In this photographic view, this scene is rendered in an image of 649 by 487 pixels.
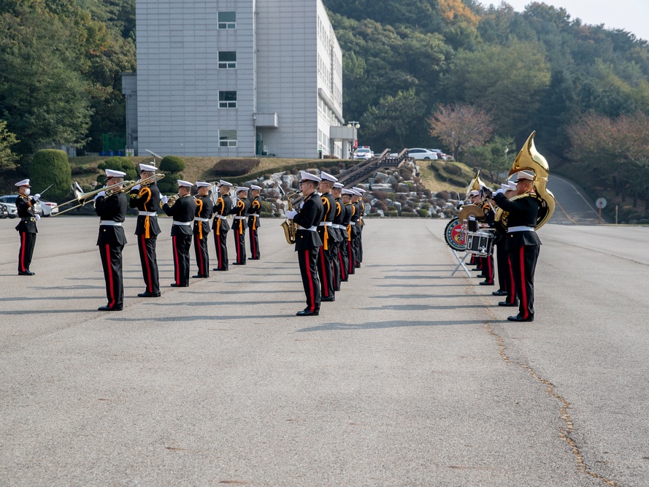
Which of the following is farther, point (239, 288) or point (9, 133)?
point (9, 133)

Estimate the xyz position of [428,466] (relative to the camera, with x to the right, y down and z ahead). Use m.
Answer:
(0.63, 1.36, 4.58)

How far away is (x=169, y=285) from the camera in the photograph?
13249mm

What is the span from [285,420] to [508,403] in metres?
1.82

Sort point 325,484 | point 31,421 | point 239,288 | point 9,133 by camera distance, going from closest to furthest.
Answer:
point 325,484 → point 31,421 → point 239,288 → point 9,133

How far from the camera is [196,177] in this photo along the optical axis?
5541 centimetres

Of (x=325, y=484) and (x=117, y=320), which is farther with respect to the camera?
(x=117, y=320)

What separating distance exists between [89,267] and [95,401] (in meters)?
11.0

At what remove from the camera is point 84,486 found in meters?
4.22

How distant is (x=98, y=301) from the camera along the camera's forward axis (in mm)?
11330

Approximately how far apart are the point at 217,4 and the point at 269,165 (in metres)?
13.7

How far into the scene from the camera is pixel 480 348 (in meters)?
8.06

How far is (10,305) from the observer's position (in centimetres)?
1074

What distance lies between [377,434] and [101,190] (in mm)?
6770

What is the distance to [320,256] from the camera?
1129 centimetres

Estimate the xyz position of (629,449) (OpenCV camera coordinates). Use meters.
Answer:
(2.00, 1.35, 4.93)

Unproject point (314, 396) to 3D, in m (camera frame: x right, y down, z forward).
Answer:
(-0.08, 1.24, 6.09)

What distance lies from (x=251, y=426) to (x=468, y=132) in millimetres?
70955

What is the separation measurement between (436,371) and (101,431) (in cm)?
318

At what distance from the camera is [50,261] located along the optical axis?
1788 centimetres

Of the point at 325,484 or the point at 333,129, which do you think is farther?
the point at 333,129

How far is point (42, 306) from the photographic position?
35.3 ft

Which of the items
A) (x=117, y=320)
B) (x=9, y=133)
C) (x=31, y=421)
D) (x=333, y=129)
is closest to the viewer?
(x=31, y=421)
